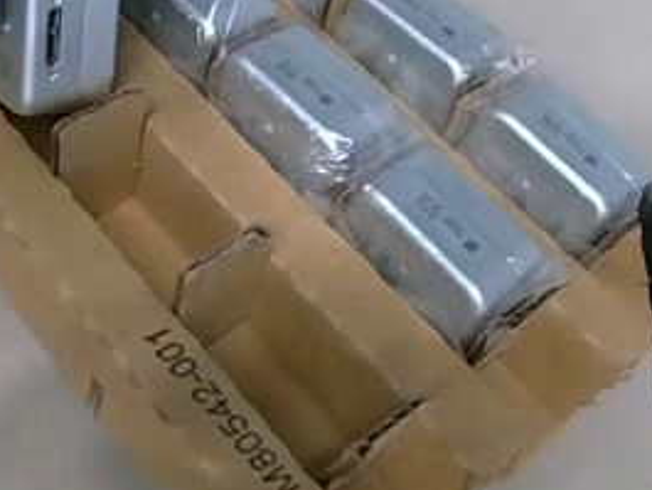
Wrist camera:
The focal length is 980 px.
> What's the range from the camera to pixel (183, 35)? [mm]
244
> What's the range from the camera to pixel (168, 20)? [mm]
246
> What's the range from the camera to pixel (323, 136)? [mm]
232
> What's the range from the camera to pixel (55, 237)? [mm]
211
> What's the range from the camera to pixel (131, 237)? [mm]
255
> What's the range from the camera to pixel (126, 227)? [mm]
256
